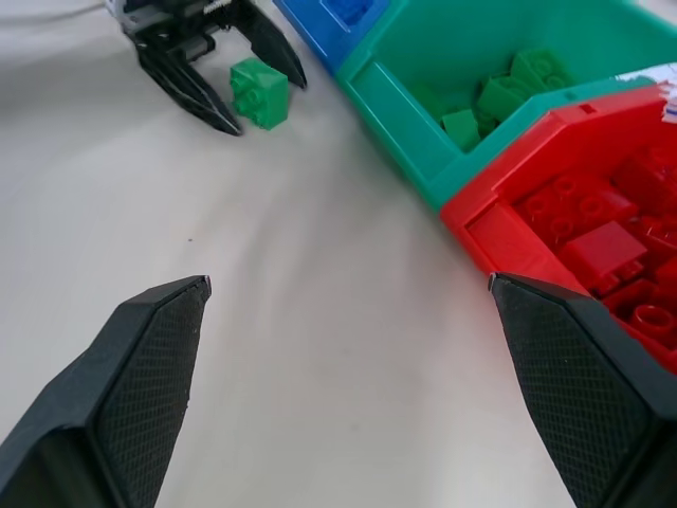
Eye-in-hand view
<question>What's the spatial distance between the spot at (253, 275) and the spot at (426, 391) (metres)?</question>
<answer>0.100 m</answer>
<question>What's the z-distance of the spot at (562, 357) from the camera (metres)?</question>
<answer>0.074 m</answer>
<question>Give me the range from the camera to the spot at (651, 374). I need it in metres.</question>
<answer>0.061 m</answer>
